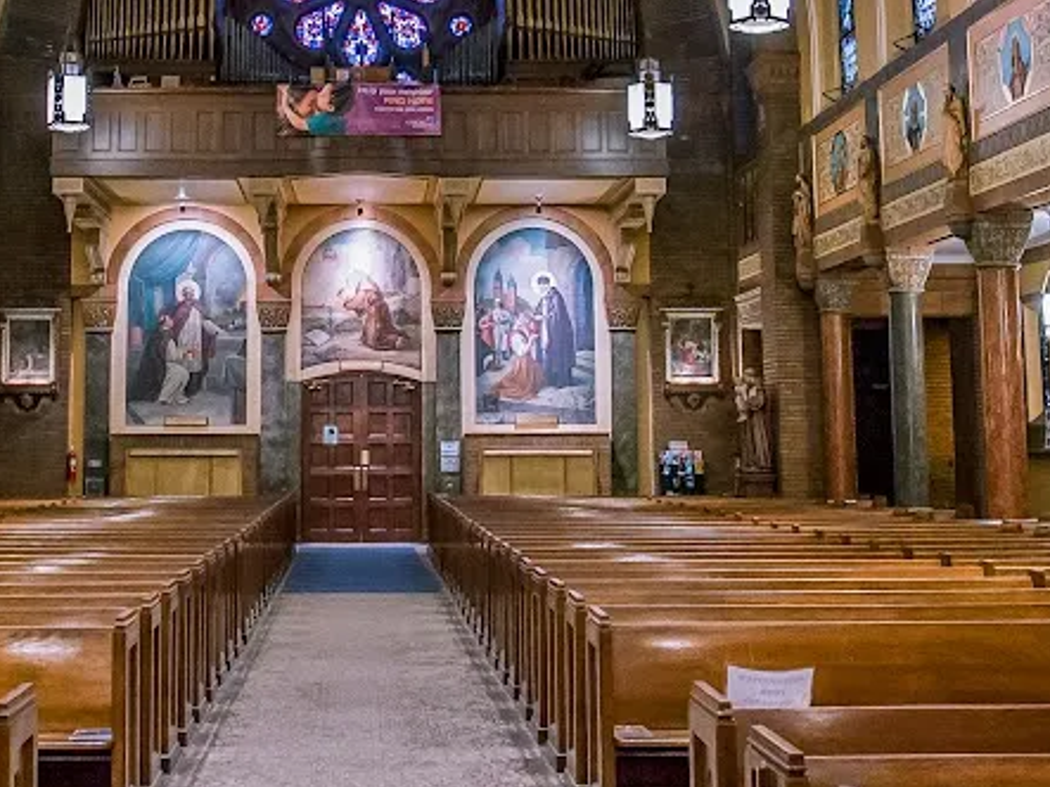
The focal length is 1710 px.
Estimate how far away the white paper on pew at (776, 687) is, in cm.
512.1
